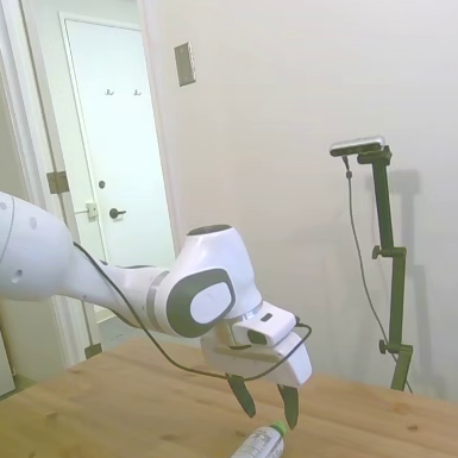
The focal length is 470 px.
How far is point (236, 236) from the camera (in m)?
0.661
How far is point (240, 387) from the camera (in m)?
0.789
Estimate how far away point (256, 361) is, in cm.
71.6
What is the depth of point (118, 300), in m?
0.675
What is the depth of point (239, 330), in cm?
67.6
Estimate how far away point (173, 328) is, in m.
0.607
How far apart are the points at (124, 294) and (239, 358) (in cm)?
21.0
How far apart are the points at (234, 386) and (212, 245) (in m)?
0.278
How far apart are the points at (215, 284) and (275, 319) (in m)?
0.116
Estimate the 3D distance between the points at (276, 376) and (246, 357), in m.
0.056
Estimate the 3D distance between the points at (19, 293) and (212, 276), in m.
0.243
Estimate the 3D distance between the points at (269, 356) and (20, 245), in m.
0.390
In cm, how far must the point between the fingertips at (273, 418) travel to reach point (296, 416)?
5.1
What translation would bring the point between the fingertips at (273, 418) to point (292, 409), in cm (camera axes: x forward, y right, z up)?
-5.3, 2.2, 2.8
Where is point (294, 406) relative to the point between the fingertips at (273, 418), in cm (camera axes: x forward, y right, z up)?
-4.9, 2.7, 3.3
